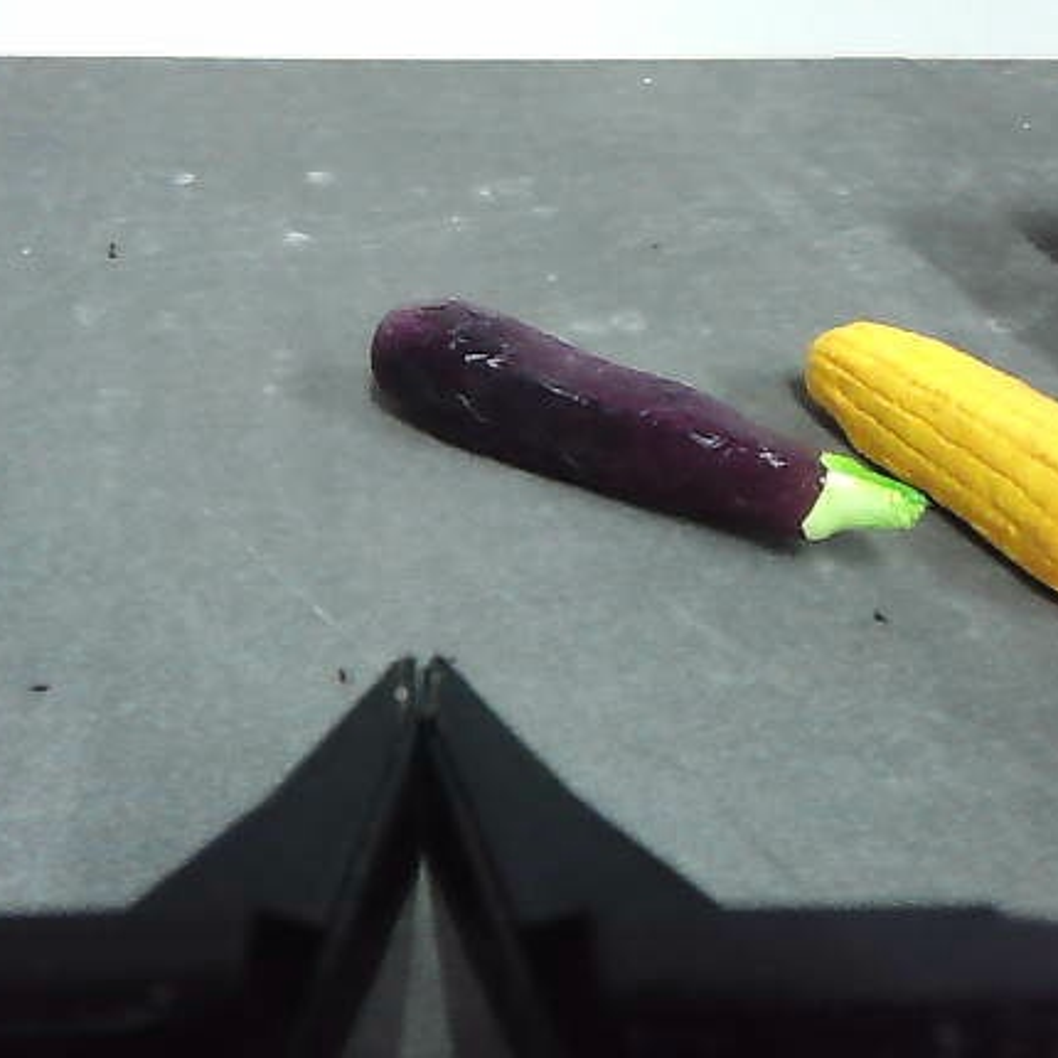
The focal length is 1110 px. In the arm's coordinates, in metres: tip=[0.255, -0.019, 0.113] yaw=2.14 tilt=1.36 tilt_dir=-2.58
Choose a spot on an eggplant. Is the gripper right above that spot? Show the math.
Eggplant: pixel (601, 419)
Where the gripper would land: below the picture
Offset right in the picture ≈ 0.058 m
Offset up in the picture ≈ 0.186 m
Picture right, in the arm's axes = (cos(yaw), sin(yaw)) = (cos(2.14), sin(2.14)) = (-0.539, 0.842)
Picture up, in the arm's axes = (-sin(yaw), cos(yaw)) = (-0.842, -0.539)
Move = offset right * picture right + offset up * picture up = 0.058 * (-0.539, 0.842) + 0.186 * (-0.842, -0.539) = (-0.188, -0.051) m
Target = tip + move = (0.255, -0.019) + (-0.188, -0.051) = (0.067, -0.070) m
Length of the move = sqrt((-0.188)^2 + (-0.051)^2) = 0.195 m
Lined up (within 0.02 m)? 0.195 >= 0.02, so no
